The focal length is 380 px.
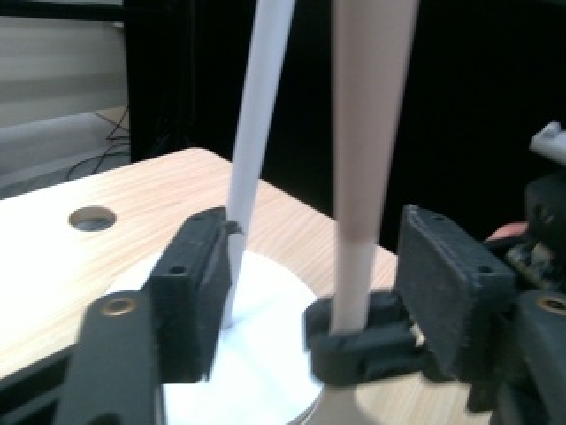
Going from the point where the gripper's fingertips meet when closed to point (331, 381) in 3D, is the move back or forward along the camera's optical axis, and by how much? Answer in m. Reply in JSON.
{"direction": "forward", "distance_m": 0.029}

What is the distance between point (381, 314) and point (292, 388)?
0.592 feet

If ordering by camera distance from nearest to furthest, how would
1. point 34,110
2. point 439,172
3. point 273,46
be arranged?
point 273,46
point 439,172
point 34,110

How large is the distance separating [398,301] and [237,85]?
1.169m

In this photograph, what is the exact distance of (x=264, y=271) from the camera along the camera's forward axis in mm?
403

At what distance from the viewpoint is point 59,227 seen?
40.3cm

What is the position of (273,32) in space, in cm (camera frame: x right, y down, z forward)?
(-0.5, -9.3, 19.7)

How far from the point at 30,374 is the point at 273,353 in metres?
0.279

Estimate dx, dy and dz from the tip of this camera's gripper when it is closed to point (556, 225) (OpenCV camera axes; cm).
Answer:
(10.3, -0.1, 4.4)

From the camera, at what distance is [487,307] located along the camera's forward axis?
0.076 metres

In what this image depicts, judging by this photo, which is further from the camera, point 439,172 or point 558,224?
point 439,172

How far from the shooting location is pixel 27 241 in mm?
375

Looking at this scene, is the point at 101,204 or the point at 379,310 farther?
the point at 101,204

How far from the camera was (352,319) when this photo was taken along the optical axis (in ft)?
0.460

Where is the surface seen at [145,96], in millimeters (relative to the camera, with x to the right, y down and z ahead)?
(-470, -398, 1300)

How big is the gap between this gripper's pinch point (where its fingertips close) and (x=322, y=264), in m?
0.351

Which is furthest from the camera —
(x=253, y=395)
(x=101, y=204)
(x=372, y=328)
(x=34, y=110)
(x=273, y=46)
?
(x=34, y=110)

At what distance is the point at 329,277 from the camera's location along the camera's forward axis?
44.1 centimetres

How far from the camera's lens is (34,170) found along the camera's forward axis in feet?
5.087

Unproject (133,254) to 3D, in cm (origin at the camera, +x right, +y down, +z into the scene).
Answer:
(-15.6, 4.3, 39.7)

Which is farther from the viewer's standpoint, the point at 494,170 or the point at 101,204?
the point at 494,170

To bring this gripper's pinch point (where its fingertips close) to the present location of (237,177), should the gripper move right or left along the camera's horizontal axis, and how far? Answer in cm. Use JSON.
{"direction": "left", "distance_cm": 3.8}

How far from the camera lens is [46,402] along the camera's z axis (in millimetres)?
61

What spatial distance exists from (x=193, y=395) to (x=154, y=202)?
270 millimetres

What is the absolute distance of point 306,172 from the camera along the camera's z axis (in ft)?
3.346

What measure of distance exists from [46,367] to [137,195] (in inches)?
17.64

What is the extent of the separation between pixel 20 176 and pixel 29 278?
1.434 meters
